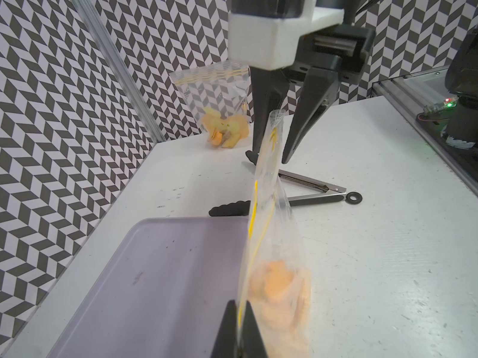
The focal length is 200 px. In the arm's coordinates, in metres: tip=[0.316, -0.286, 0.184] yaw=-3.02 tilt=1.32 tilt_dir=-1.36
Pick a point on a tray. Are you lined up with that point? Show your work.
Tray: pixel (144, 278)
Where the gripper would land if lowered straight down: below the image
Error right in the image ≈ -0.203 m
Error up in the image ≈ 0.118 m
Image right, in the arm's axes = (cos(yaw), sin(yaw)) = (cos(-3.02), sin(-3.02)) = (-0.993, -0.121)
Image up, in the arm's axes = (-sin(yaw), cos(yaw)) = (0.121, -0.993)
Move = error right × image right + error up × image up = -0.203 × (-0.993, -0.121) + 0.118 × (0.121, -0.993) = (0.216, -0.093) m
Goal = tip + move = (0.316, -0.286) + (0.216, -0.093) = (0.532, -0.379) m
Length of the move = √(0.216² + (-0.093)²) = 0.235 m
Lined up (within 0.02 m)? 0.235 ≥ 0.02, so no
